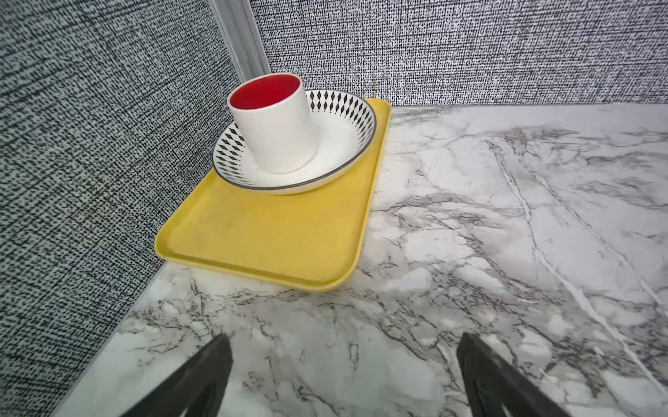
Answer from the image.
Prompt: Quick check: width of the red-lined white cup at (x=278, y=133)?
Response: 77 millimeters

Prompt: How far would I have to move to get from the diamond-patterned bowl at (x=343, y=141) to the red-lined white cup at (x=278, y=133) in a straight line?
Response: 93 millimeters

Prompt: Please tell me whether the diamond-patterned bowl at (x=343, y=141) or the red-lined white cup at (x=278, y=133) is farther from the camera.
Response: the diamond-patterned bowl

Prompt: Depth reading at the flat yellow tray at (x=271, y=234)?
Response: 236 millimeters

